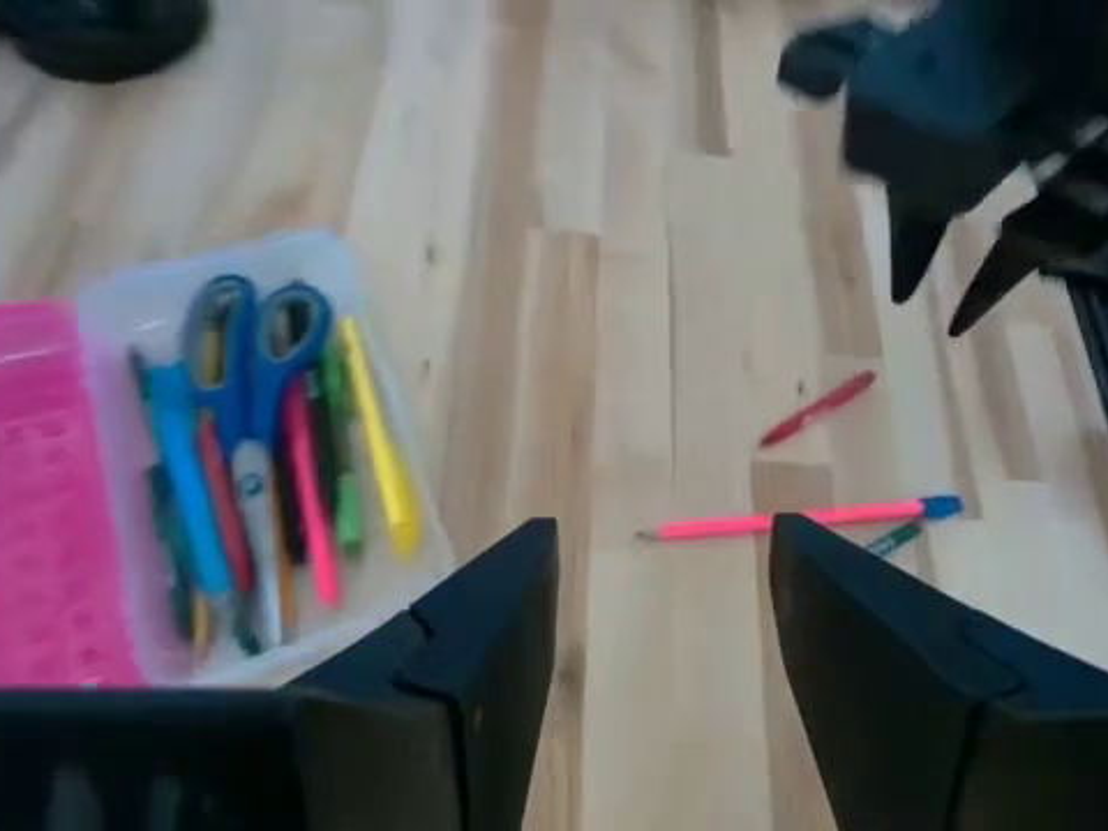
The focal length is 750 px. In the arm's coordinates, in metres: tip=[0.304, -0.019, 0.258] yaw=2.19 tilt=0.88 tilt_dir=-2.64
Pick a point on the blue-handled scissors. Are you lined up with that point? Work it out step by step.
Blue-handled scissors: pixel (275, 331)
Spot straight below the gripper: (542, 755)
Gap right in the picture ~ -0.146 m
Gap up in the picture ~ 0.194 m
Picture right, in the arm's axes = (cos(yaw), sin(yaw)) = (cos(2.19), sin(2.19)) = (-0.580, 0.814)
Picture up, in the arm's axes = (-sin(yaw), cos(yaw)) = (-0.814, -0.580)
Move = gap right * picture right + gap up * picture up = -0.146 * (-0.580, 0.814) + 0.194 * (-0.814, -0.580) = (-0.073, -0.231) m
Goal = tip + move = (0.304, -0.019) + (-0.073, -0.231) = (0.231, -0.250) m
Distance to move = sqrt((-0.073)**2 + (-0.231)**2) = 0.242 m
Lined up (within 0.02 m)? 0.242 >= 0.02, so no
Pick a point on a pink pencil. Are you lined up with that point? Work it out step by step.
Pink pencil: pixel (936, 506)
Spot straight below the gripper: (542, 755)
Gap right in the picture ~ 0.212 m
Gap up in the picture ~ 0.127 m
Picture right, in the arm's axes = (cos(yaw), sin(yaw)) = (cos(2.19), sin(2.19)) = (-0.580, 0.814)
Picture up, in the arm's axes = (-sin(yaw), cos(yaw)) = (-0.814, -0.580)
Move = gap right * picture right + gap up * picture up = 0.212 * (-0.580, 0.814) + 0.127 * (-0.814, -0.580) = (-0.226, 0.099) m
Goal = tip + move = (0.304, -0.019) + (-0.226, 0.099) = (0.078, 0.080) m
Distance to move = sqrt((-0.226)**2 + 0.099**2) = 0.247 m
Lined up (within 0.02 m)? 0.247 >= 0.02, so no
